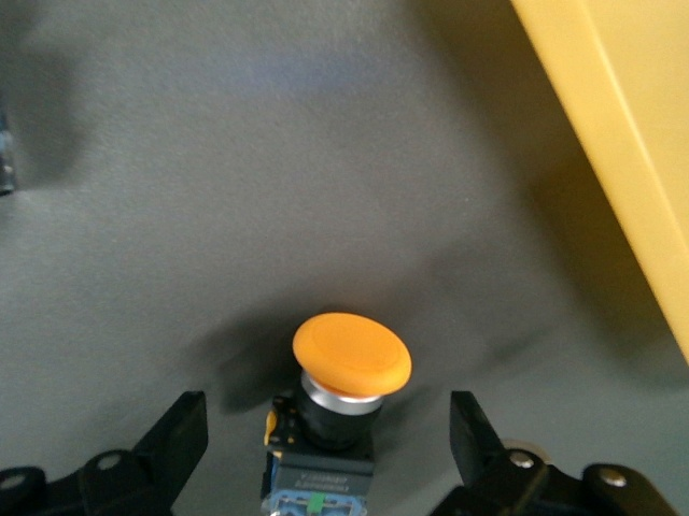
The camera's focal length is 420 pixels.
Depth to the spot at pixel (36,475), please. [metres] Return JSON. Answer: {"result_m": 0.099}
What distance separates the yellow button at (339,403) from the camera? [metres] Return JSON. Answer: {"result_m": 0.125}
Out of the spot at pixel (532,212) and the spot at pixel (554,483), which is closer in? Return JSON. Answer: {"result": "spot at pixel (554,483)"}
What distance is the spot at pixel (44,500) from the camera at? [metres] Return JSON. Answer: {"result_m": 0.098}
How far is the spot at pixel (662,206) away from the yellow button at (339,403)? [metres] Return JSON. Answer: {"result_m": 0.112}
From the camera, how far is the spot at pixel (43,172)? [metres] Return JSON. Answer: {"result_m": 0.123}
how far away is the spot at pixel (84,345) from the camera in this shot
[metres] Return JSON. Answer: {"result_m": 0.142}
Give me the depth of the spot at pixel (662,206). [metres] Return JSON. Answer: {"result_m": 0.121}
